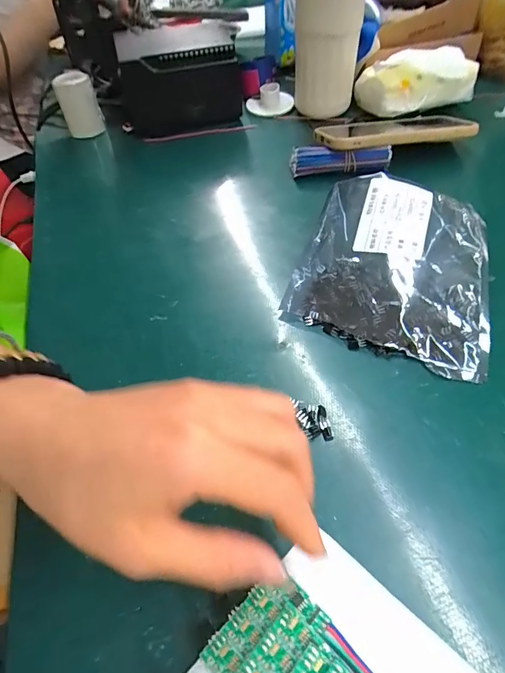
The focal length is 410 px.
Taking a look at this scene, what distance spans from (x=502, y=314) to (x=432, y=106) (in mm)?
346

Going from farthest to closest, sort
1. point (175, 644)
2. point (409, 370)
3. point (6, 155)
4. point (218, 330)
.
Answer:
1. point (6, 155)
2. point (218, 330)
3. point (409, 370)
4. point (175, 644)

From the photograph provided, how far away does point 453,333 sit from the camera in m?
0.289

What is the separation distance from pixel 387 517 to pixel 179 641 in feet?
0.385

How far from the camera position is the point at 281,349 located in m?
0.299

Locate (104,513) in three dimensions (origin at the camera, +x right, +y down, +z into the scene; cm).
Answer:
(-5.1, 6.1, 14.0)

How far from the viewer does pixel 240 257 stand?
1.216 ft

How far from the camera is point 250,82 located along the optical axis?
1.819ft

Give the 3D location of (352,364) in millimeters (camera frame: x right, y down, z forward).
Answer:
(71, 20, 288)

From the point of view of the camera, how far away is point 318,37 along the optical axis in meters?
0.467

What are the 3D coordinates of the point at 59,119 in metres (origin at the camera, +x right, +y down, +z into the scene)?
(-0.273, -0.309, 0.579)

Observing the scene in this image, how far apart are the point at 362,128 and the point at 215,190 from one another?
206 millimetres

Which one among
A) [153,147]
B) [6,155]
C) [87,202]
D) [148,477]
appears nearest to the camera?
[148,477]

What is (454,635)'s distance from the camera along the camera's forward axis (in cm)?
18.2

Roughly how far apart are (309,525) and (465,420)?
0.474 feet

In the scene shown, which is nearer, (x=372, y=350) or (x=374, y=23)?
(x=372, y=350)

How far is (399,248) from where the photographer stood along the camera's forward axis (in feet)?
0.999

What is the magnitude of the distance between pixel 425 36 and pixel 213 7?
809 millimetres

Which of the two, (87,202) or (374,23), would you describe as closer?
(87,202)

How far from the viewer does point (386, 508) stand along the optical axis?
0.219m

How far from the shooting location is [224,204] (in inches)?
16.81

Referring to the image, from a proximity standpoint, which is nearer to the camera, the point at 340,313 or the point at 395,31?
the point at 340,313

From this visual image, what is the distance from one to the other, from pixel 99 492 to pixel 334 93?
552mm
